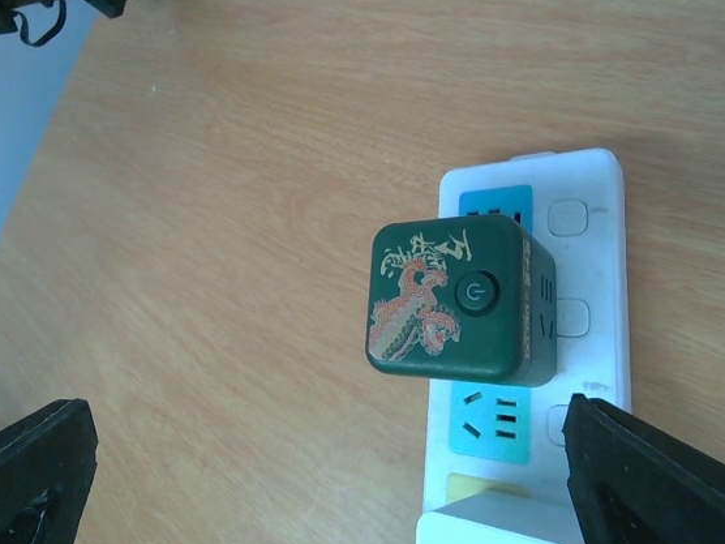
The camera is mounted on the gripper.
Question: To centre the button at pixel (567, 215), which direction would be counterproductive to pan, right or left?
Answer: left

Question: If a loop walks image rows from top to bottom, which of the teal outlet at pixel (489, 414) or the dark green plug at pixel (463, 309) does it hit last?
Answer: the teal outlet

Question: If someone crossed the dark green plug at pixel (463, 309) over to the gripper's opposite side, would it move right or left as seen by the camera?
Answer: left

